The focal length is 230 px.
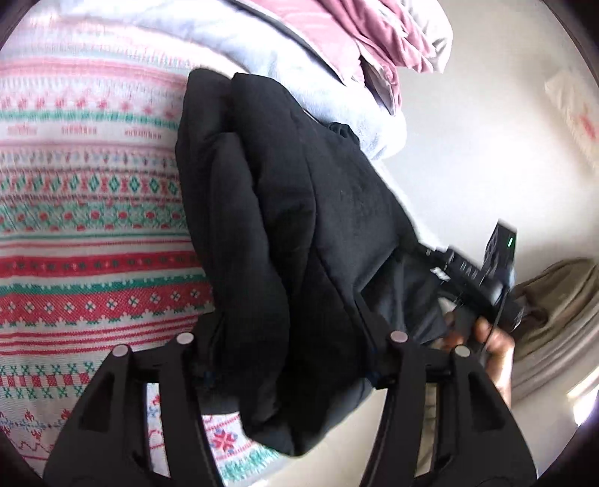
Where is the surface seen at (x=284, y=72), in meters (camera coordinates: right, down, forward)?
(-0.016, -0.348, 0.394)

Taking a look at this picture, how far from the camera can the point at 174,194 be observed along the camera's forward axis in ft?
0.595

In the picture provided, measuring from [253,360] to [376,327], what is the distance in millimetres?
54

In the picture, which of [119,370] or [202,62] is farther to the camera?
[202,62]

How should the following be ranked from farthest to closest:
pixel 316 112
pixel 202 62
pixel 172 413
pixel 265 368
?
pixel 316 112 > pixel 202 62 > pixel 265 368 > pixel 172 413

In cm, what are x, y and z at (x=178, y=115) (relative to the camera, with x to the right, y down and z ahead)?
(-14.4, -15.5, 23.5)

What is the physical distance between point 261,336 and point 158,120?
0.852ft

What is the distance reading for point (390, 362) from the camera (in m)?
0.068

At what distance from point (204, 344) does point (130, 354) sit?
0.030 meters

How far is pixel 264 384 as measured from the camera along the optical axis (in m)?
0.086

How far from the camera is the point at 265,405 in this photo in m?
0.083

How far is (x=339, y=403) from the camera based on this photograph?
8.4cm

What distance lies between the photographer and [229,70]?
1.231ft

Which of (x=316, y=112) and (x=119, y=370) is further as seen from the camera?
(x=316, y=112)

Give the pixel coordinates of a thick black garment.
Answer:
[292,232]

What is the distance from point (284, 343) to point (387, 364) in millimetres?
46

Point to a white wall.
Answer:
(486, 123)

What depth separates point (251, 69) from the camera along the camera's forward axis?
37.9 centimetres

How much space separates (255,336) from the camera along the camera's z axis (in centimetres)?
9.3
